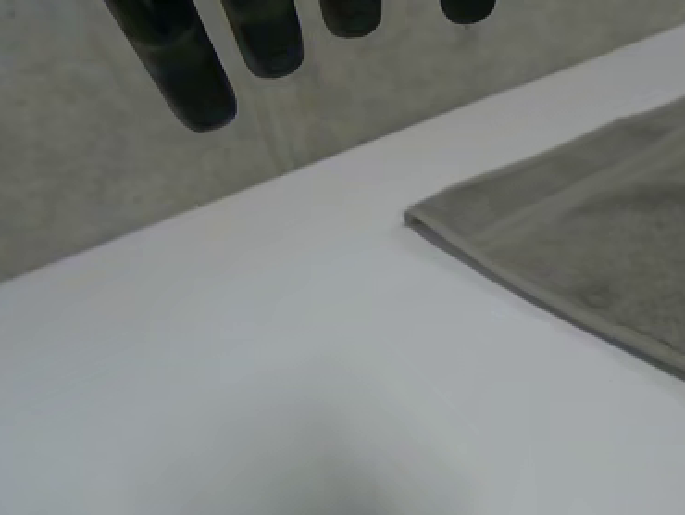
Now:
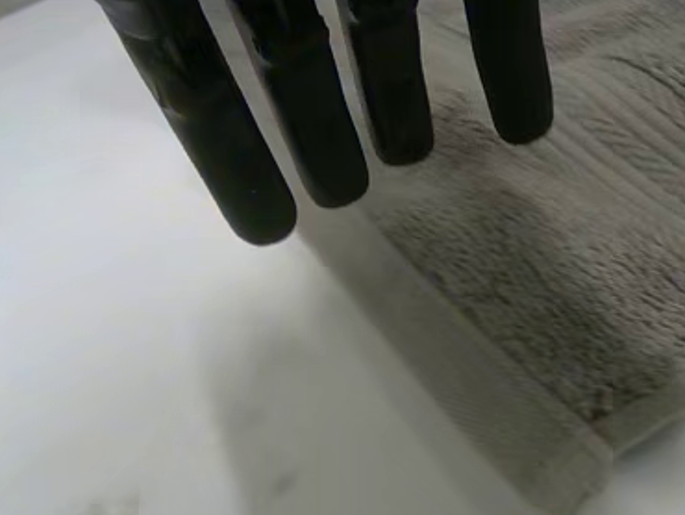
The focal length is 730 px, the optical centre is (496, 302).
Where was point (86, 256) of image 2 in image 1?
out of view
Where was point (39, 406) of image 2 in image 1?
out of view
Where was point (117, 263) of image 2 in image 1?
out of view
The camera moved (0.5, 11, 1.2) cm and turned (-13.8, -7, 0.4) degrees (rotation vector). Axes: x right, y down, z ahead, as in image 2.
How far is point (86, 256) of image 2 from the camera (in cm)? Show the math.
In image 1: out of view, so can't triangulate
Depth by eye ≈ 25.5 cm
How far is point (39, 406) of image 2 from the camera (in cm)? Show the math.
In image 1: out of view, so can't triangulate
Depth by eye ≈ 20.1 cm
